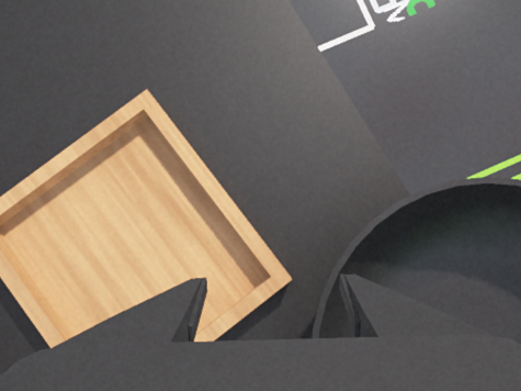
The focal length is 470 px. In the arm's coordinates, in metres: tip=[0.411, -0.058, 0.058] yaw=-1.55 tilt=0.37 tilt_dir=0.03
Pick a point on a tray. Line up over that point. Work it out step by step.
Tray: pixel (124, 231)
Spot straight below the gripper: (273, 268)
Gap right in the picture ~ -0.082 m
Gap up in the picture ~ 0.021 m
Picture right, in the arm's axes = (cos(yaw), sin(yaw)) = (cos(-1.55), sin(-1.55)) = (0.021, -1.000)
Picture up, in the arm's axes = (-sin(yaw), cos(yaw)) = (1.000, 0.021)
Move = gap right * picture right + gap up * picture up = -0.082 * (0.021, -1.000) + 0.021 * (1.000, 0.021) = (0.019, 0.082) m
New position = tip + move = (0.411, -0.058) + (0.019, 0.082) = (0.430, 0.024) m
Distance to move = sqrt(0.019**2 + 0.082**2) = 0.084 m
Lined up before moving (within 0.02 m)? 0.084 >= 0.02, so no
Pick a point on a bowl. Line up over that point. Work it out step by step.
Bowl: pixel (502, 272)
Spot straight below the gripper: (273, 268)
Gap right in the picture ~ 0.124 m
Gap up in the picture ~ -0.007 m
Picture right, in the arm's axes = (cos(yaw), sin(yaw)) = (cos(-1.55), sin(-1.55)) = (0.021, -1.000)
Picture up, in the arm's axes = (-sin(yaw), cos(yaw)) = (1.000, 0.021)
Move = gap right * picture right + gap up * picture up = 0.124 * (0.021, -1.000) + (-0.007) * (1.000, 0.021) = (-0.004, -0.124) m
New position = tip + move = (0.411, -0.058) + (-0.004, -0.124) = (0.407, -0.182) m
Distance to move = sqrt((-0.004)**2 + (-0.124)**2) = 0.124 m
Lined up before moving (within 0.02 m)? 0.124 >= 0.02, so no
